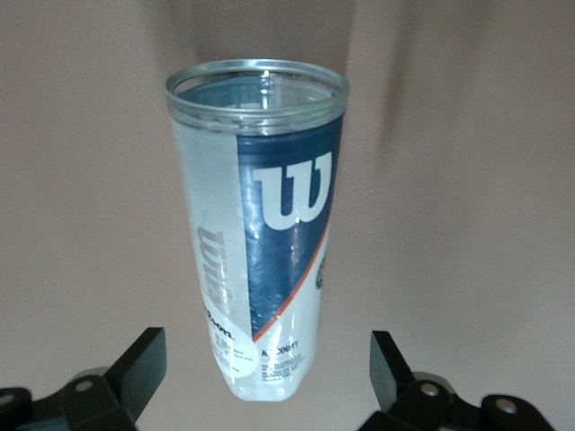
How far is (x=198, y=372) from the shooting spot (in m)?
0.35

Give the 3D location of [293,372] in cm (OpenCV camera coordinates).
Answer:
(0.2, 9.7, 22.1)

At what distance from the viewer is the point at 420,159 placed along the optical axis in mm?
207

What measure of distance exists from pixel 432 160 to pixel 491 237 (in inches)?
3.20

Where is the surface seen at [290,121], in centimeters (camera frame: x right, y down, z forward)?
(0.0, -3.4, 12.0)

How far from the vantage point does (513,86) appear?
0.18 metres

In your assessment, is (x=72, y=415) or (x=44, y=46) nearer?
(x=72, y=415)

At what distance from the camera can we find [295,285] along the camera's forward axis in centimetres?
17.2

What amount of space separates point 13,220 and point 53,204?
3.7 centimetres

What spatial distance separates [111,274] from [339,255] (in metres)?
0.18

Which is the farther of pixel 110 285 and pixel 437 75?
pixel 110 285

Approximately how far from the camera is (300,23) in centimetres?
16.5

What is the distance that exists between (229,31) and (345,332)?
0.823ft

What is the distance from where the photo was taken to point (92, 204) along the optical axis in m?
0.23

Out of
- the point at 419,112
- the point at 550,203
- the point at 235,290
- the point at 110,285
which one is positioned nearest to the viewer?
the point at 235,290

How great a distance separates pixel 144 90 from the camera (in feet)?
0.61

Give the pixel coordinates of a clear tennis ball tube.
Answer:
[260,233]

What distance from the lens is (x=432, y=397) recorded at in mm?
101
